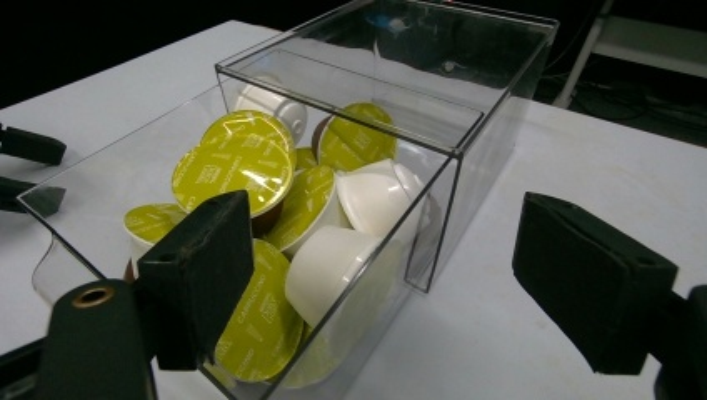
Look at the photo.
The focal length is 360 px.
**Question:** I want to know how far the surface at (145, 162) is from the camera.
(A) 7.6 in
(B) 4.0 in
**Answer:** (A) 7.6 in

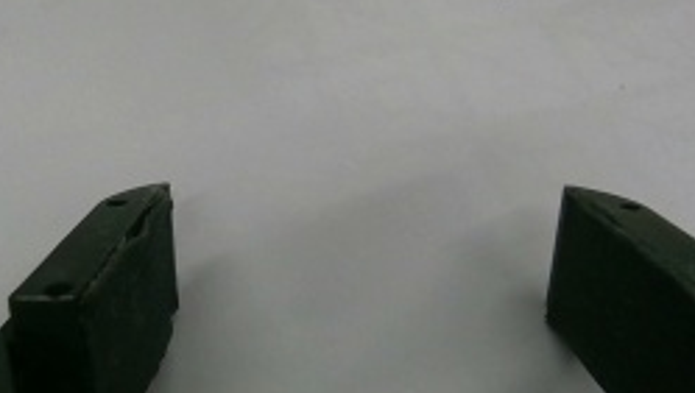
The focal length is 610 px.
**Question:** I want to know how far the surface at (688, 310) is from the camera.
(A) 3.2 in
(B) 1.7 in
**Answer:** (A) 3.2 in

